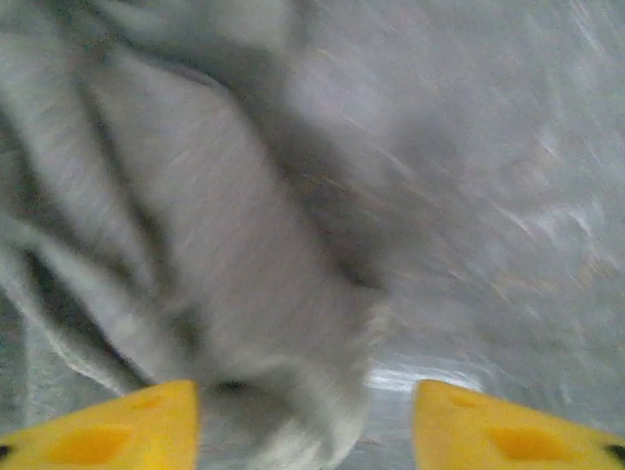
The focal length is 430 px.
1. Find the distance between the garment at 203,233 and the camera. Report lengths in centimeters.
17.4
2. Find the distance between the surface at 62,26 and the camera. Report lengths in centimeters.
19.1
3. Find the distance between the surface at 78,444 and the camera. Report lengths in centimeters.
6.9
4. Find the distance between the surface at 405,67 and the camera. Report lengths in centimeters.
16.6
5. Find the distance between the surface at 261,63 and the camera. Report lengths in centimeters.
17.9
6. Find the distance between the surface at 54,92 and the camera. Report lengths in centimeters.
18.5
